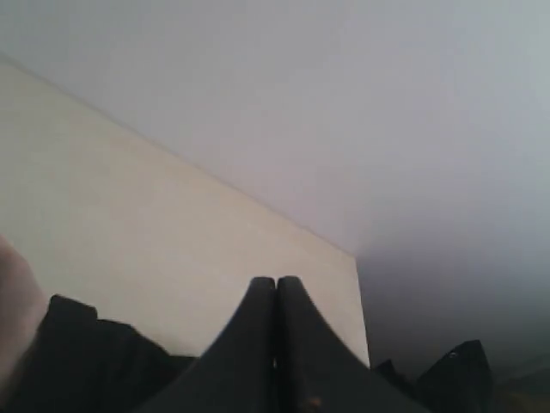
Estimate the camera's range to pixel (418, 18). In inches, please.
18.2
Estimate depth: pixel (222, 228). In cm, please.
58.8
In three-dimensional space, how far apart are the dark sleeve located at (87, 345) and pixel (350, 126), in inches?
15.5
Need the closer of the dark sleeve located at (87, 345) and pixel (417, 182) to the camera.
dark sleeve located at (87, 345)
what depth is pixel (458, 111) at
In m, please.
0.532
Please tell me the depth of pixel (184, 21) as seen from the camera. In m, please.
0.481
